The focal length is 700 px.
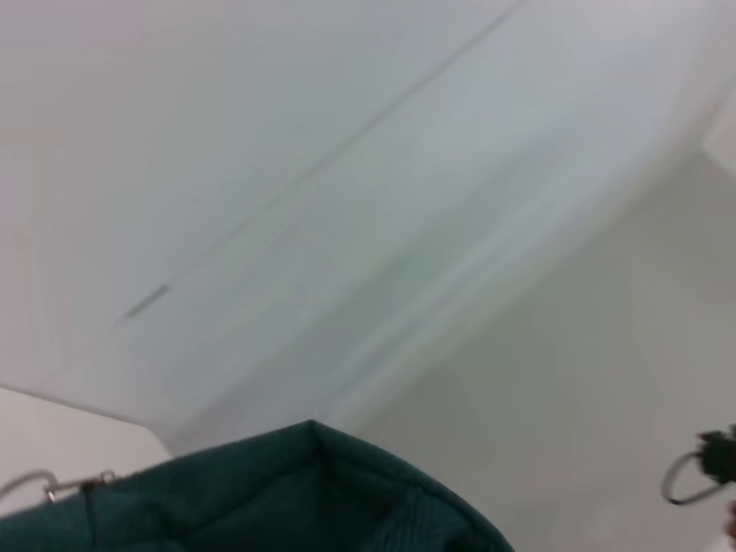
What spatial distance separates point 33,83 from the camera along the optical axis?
351mm

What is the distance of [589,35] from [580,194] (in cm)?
50.6

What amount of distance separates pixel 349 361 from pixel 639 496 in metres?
0.773

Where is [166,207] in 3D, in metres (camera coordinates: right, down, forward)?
(-0.137, -0.051, 0.497)

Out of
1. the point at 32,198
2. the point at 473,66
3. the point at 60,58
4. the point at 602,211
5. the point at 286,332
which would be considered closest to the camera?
the point at 60,58

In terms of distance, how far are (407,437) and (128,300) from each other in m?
1.008

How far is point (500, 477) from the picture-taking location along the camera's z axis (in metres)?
1.462

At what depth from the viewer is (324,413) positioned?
1.214m

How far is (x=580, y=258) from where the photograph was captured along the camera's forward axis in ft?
5.099

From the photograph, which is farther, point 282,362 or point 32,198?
point 282,362

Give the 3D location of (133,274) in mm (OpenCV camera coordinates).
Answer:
(-173, -4, 537)

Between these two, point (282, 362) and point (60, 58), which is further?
point (282, 362)

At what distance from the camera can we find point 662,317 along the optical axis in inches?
60.23

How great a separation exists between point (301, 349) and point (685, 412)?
38.76 inches

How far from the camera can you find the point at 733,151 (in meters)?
1.574

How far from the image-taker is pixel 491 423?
148.3 cm

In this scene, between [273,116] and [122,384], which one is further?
[122,384]

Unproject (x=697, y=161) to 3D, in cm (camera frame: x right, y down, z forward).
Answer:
(76.3, -26.7, 160.3)

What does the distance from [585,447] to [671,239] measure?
49.9cm

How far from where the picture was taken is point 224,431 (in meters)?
0.956

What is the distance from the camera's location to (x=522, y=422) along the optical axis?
1.484 m

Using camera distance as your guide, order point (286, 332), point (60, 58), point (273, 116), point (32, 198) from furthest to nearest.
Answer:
1. point (286, 332)
2. point (273, 116)
3. point (32, 198)
4. point (60, 58)

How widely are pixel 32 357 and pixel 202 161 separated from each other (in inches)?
8.20
